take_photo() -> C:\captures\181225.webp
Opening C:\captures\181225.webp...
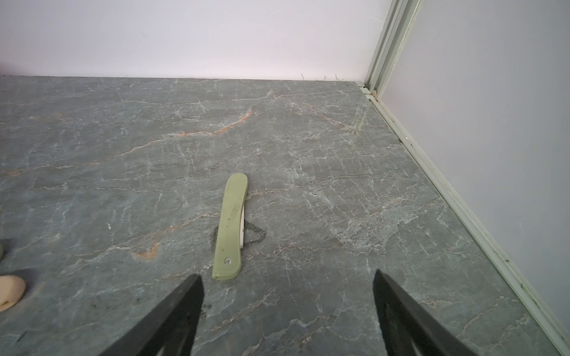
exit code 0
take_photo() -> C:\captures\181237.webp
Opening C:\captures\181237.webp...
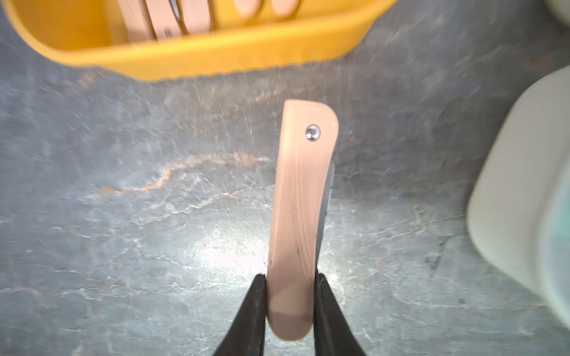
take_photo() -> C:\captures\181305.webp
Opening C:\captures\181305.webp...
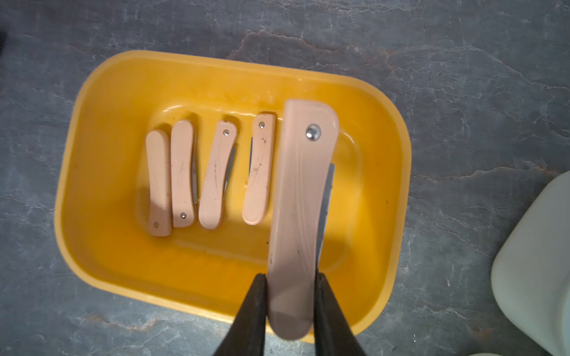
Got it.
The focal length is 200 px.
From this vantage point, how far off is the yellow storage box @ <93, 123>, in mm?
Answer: about 159 mm
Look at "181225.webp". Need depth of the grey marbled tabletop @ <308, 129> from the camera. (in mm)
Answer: about 301 mm
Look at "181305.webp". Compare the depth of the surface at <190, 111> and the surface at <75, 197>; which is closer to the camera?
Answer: the surface at <75, 197>
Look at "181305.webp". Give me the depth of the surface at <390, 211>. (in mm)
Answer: about 143 mm
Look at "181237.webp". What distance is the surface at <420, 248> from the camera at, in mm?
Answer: about 166 mm
